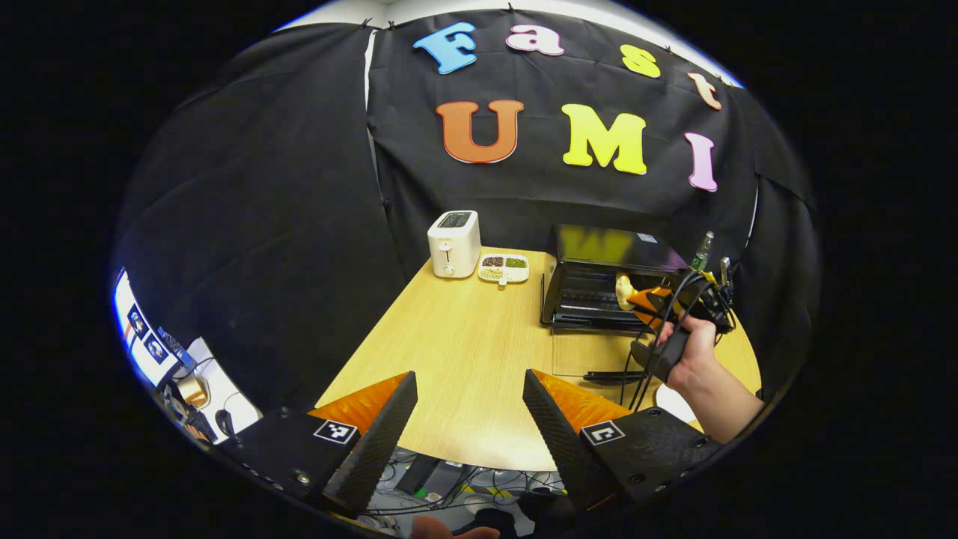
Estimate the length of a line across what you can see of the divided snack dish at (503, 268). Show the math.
True size: about 15.5 cm
Edges: (477, 269), (530, 269)
Apparent size = 530 - 477 = 53 px
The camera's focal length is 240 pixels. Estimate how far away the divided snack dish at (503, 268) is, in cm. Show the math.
Depth = focal length * true size / apparent size = 240 * 15.5 / 53 = 70.2 cm
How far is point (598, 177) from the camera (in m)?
0.70
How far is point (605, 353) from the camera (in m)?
0.41
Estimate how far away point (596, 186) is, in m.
0.72
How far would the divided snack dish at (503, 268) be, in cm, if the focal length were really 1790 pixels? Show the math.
Depth = focal length * true size / apparent size = 1790 * 15.5 / 53 = 523.5 cm
